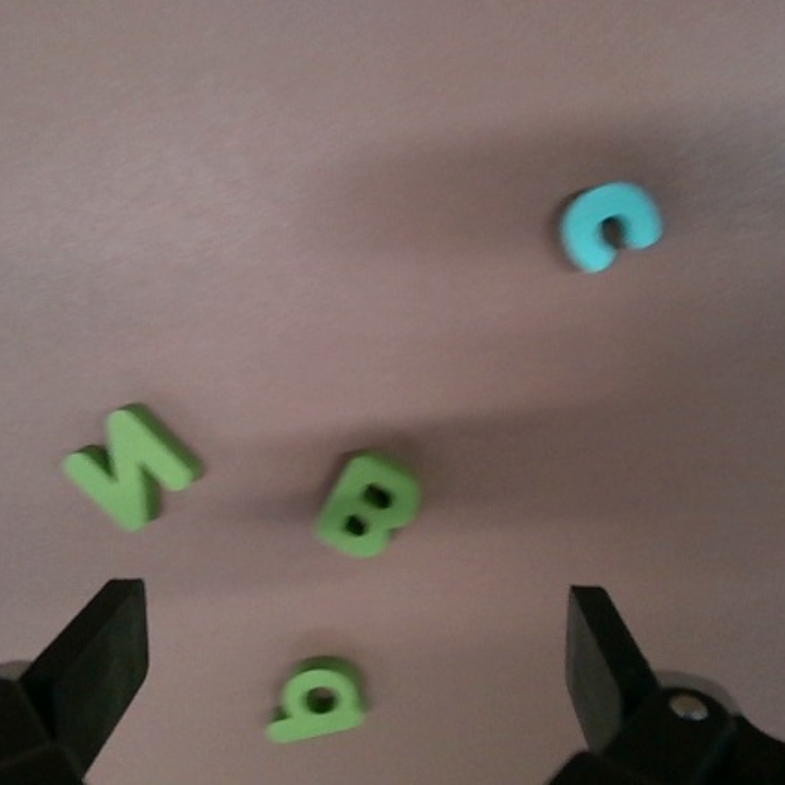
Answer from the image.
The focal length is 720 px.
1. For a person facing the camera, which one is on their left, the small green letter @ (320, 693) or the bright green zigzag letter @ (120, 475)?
The small green letter.
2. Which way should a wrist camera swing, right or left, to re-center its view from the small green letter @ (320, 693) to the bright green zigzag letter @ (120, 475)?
Left.
